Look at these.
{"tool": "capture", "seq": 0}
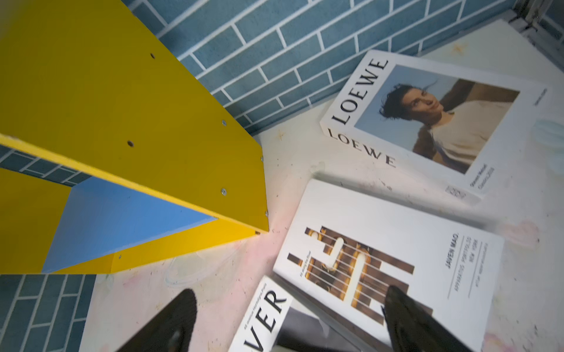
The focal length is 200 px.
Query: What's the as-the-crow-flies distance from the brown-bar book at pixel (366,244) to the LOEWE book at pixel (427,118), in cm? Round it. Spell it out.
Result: Twenty-one centimetres.
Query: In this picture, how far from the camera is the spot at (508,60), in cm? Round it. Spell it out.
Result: Thirty-three centimetres.
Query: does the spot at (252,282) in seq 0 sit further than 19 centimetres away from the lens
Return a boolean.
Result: True
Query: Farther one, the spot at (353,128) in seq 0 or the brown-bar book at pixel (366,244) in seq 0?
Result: The spot at (353,128) in seq 0.
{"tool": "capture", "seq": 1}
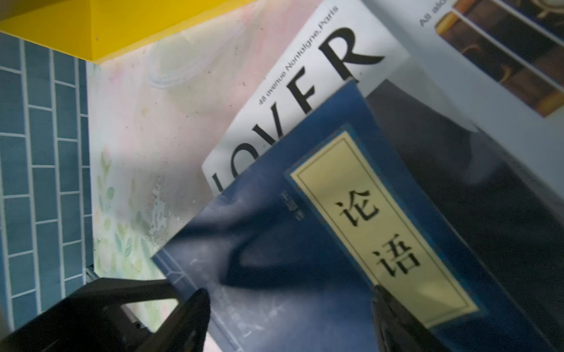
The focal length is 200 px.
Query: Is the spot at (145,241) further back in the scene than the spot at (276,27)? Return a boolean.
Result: True
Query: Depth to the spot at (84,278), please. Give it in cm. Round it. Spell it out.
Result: Fifty-six centimetres.
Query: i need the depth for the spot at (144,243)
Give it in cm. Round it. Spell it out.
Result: Thirty-six centimetres.
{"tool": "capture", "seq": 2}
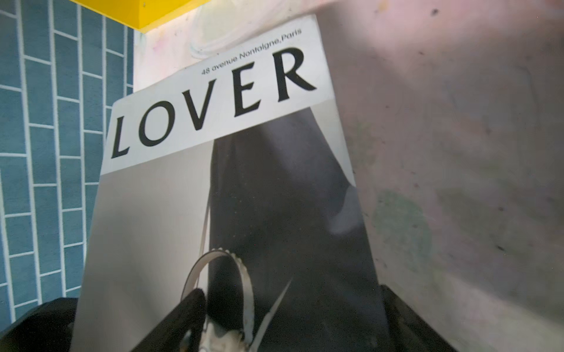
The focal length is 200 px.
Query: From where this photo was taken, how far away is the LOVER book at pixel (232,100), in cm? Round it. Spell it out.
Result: Twelve centimetres.
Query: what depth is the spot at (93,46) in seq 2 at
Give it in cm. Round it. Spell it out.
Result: Forty-seven centimetres.
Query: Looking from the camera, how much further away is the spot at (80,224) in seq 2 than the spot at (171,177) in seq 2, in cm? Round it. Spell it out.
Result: Forty centimetres.
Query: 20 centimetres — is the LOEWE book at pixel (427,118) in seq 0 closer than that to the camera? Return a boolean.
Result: False
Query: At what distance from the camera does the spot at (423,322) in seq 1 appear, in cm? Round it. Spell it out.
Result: Nine centimetres.
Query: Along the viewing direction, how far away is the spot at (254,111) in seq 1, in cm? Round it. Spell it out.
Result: Fifteen centimetres.
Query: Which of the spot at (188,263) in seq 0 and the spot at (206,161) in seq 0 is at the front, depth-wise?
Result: The spot at (206,161) in seq 0.
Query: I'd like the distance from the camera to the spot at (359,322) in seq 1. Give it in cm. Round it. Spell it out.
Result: Ten centimetres.
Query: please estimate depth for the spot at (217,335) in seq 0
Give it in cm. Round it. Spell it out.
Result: Thirty-eight centimetres.
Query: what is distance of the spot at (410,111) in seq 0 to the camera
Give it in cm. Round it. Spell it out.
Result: Thirty-three centimetres.
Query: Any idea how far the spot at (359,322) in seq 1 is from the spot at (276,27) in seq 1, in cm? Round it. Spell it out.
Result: Twenty-three centimetres.
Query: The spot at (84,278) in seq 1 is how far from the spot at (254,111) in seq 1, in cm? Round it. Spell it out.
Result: Seventy-four centimetres.
